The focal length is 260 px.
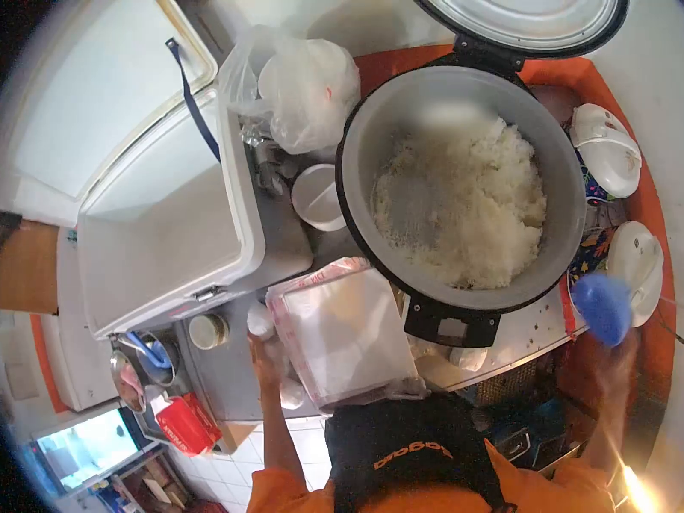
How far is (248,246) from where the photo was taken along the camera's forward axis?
29.2 cm

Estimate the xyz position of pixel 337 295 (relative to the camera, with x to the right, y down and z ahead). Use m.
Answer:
(-0.012, 0.090, 0.604)

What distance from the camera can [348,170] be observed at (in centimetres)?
31.0

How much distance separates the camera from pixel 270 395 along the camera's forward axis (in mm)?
535

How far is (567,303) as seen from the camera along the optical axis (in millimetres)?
512

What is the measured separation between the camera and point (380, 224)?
1.707 feet

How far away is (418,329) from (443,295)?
0.175ft

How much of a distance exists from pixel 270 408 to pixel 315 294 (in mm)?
295

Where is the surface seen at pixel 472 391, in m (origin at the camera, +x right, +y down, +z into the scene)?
(0.488, 0.524, 0.817)

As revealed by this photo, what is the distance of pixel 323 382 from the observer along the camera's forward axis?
1.966 ft

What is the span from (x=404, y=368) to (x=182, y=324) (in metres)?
0.69

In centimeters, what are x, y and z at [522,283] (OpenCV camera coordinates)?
(25.2, 3.8, 30.3)

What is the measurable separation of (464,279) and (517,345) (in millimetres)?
371

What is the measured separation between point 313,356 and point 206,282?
0.39 m

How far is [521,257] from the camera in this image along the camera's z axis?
0.32m

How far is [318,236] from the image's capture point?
22.84 inches

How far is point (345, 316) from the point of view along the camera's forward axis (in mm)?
597
